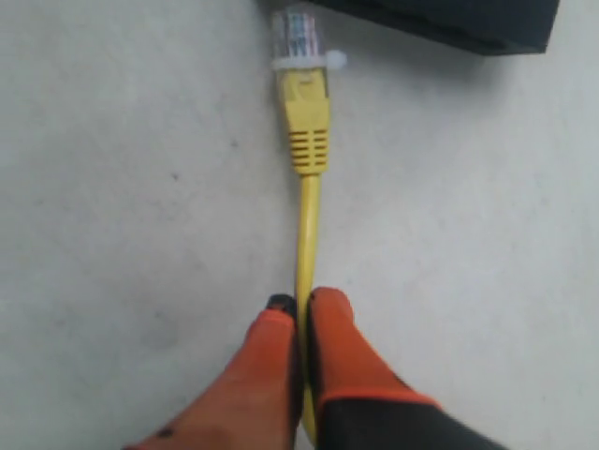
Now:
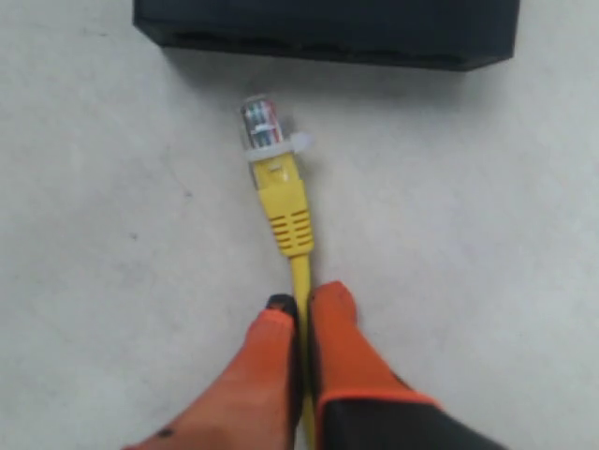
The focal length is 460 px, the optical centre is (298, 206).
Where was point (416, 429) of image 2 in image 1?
on the gripper
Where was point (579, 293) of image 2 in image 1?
[505, 237]
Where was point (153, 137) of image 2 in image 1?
[209, 29]
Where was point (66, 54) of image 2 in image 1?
out of view
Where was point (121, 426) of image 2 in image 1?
[120, 318]
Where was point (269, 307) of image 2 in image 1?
on the gripper
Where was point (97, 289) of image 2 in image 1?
[122, 177]
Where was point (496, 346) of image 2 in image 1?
[443, 271]
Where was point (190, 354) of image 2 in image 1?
[203, 254]
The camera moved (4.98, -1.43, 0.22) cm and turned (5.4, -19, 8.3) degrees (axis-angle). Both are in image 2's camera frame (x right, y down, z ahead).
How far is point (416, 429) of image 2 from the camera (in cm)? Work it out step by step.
Same point in image 1: it moves with the camera, so can't triangulate
Depth ≈ 6.3 cm
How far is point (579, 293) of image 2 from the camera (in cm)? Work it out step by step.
Same point in image 1: (505, 237)
Lens distortion: small
With the camera's turn undone = (505, 237) rotated by (-5.4, 19, -8.3) degrees = (740, 243)
Parallax in x = 740 - 579 = 161 px
Pixels from centre = 740 - 298 = 442 px
Depth = (focal length × move right - pixels from centre × move ahead) / parallax = (460 × 4.98 - 442 × 0.22) / 161 = (2290.8 - 97.24) / 161 = 2193.56 / 161 = 13.6 cm
